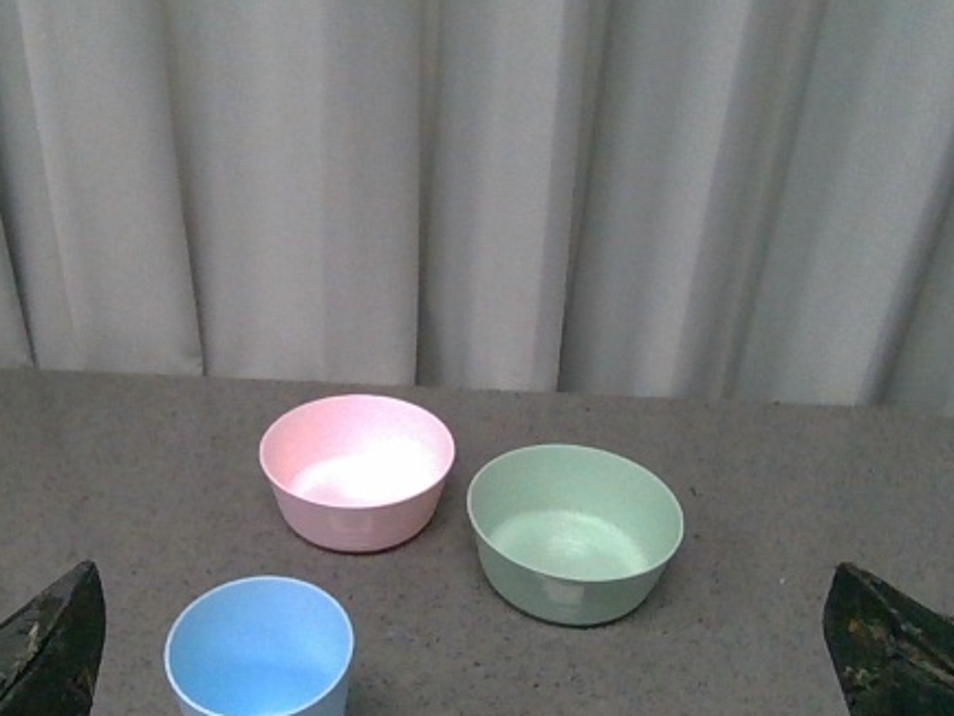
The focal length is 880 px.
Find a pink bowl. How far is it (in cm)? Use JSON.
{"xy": [358, 465], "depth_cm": 59.9}
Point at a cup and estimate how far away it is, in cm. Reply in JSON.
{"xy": [258, 653], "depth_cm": 40.5}
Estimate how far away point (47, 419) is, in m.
0.658
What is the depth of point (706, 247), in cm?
64.2
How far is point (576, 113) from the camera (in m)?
0.592
